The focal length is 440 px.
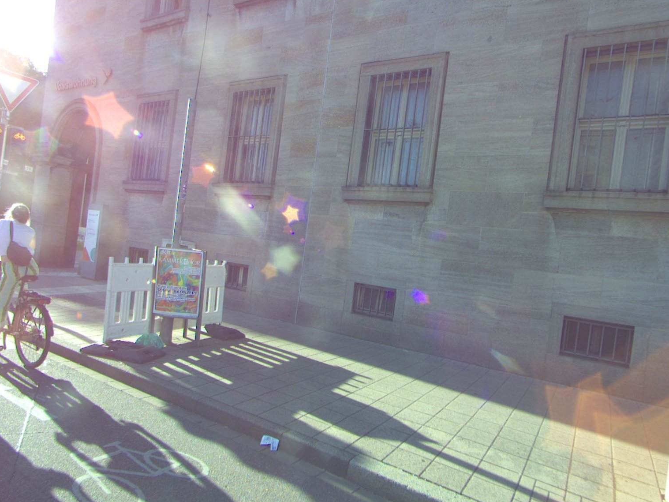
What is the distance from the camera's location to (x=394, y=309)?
7.43m

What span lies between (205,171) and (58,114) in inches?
279

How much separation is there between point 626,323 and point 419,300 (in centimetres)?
283

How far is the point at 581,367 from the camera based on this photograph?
5.84 metres

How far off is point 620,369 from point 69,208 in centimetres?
1552

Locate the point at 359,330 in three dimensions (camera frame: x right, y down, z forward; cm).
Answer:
(43, 135, 763)

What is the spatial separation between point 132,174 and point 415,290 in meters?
8.20

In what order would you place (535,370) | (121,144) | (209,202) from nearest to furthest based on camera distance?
(535,370), (209,202), (121,144)

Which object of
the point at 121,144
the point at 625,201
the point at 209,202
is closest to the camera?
the point at 625,201

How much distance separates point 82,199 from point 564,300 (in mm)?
14822

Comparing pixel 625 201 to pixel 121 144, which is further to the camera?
pixel 121 144

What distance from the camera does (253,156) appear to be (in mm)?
9216

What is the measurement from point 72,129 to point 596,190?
14.5m

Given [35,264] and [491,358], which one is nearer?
[35,264]

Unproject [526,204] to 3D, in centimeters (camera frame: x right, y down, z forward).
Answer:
(281, -65, 638)

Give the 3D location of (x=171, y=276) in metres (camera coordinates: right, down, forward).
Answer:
(-2.15, 0.33, 5.76)

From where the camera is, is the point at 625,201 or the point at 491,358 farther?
the point at 491,358

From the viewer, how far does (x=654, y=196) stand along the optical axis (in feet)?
18.0

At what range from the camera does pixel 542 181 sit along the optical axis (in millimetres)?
6335

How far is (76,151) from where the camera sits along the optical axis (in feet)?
47.4

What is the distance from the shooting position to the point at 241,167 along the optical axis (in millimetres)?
9412

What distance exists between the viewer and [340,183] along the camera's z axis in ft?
26.4

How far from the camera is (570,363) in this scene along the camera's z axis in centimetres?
592
